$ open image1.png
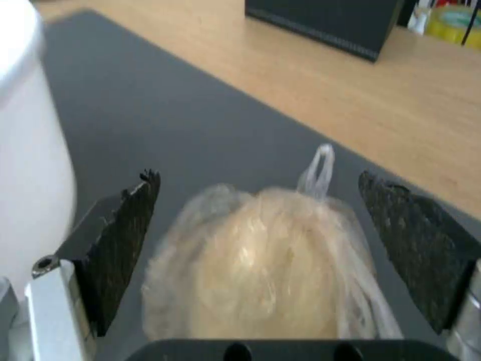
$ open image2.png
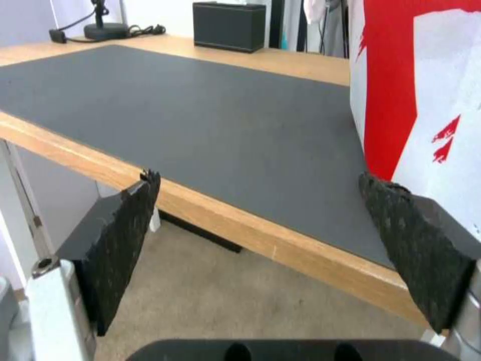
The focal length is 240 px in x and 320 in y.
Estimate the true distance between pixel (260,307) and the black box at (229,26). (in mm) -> 867 mm
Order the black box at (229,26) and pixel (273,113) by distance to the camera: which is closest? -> pixel (273,113)
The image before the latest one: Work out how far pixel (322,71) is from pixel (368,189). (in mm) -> 200 mm
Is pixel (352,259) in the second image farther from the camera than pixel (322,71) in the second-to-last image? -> no
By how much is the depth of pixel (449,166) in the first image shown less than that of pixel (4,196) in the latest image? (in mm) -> 708 mm
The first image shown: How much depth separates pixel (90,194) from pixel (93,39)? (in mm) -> 134 mm
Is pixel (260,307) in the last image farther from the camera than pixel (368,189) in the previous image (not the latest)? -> yes
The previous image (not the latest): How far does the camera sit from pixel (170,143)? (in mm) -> 219 mm
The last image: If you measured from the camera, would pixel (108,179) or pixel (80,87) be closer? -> pixel (108,179)
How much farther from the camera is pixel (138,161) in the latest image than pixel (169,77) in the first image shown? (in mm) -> 42 mm
